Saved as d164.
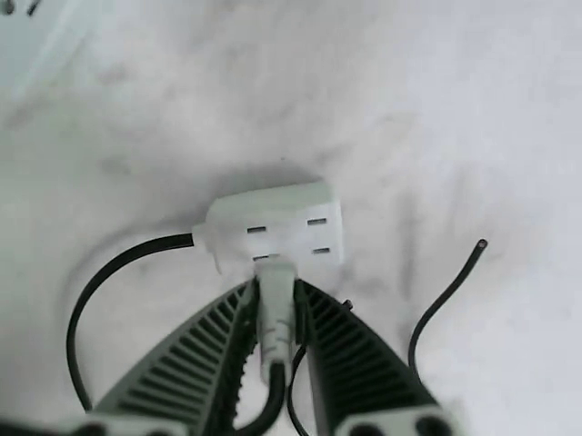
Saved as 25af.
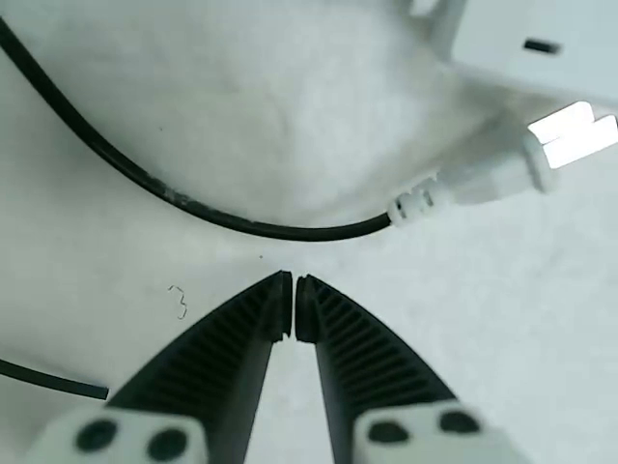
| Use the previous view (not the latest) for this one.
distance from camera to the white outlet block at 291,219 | 17 cm. |
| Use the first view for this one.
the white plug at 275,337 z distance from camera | 11 cm. |
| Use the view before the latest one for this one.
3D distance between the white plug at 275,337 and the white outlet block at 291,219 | 6 cm. |
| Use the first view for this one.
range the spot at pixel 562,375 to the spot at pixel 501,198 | 13 cm. |
